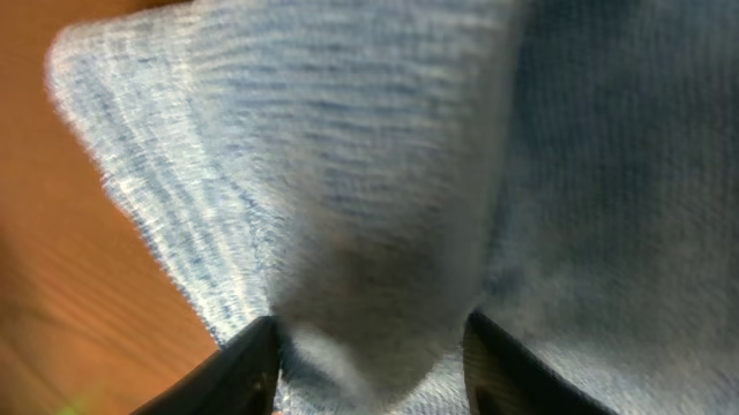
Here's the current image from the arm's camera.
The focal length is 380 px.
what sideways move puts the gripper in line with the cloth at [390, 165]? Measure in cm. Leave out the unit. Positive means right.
+0.6

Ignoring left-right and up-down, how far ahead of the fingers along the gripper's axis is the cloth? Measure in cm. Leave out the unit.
1.0

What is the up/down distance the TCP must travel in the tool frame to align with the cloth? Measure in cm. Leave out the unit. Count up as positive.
+4.4

